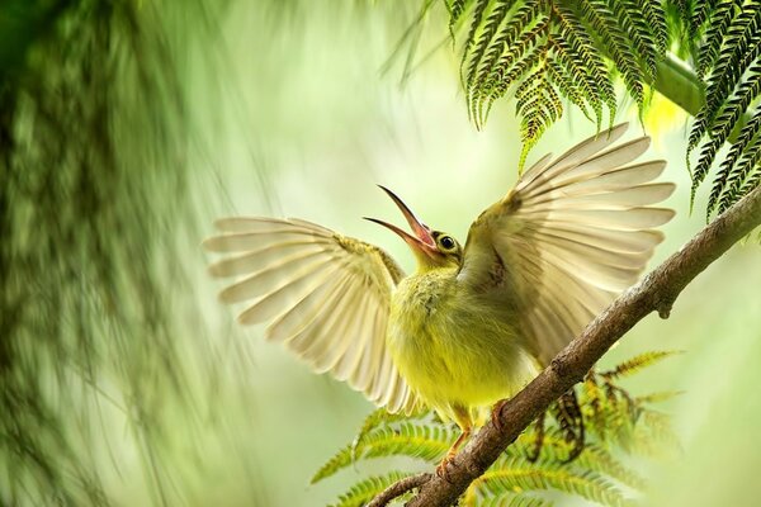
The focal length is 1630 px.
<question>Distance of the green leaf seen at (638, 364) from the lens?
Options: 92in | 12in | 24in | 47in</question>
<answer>24in</answer>
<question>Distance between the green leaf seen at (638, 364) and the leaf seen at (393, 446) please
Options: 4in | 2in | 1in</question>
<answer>4in</answer>
